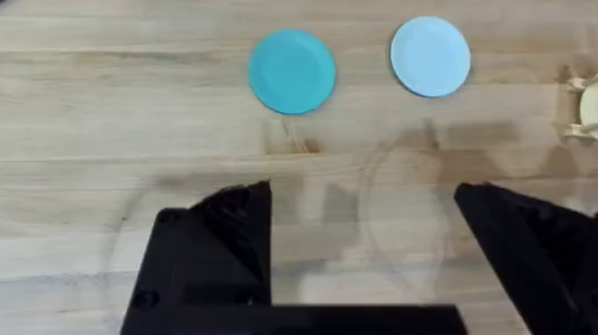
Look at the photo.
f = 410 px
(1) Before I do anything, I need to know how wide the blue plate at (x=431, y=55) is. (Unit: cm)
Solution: 11.6 cm wide.
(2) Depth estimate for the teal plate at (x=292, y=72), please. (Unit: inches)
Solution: I'd estimate 21.3 in.
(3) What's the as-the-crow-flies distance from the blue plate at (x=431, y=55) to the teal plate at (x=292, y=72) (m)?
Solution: Roughly 0.197 m in a straight line.
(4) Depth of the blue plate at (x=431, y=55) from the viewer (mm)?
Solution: It's roughly 565 mm from the lens.
